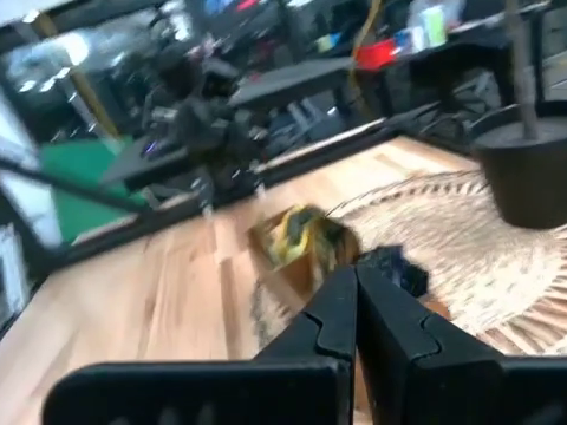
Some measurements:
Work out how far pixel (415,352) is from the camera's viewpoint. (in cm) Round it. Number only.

6

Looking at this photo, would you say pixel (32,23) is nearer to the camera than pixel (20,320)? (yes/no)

No.

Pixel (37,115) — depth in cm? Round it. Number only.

318

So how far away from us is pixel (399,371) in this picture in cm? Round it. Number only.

6

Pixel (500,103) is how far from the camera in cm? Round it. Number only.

316

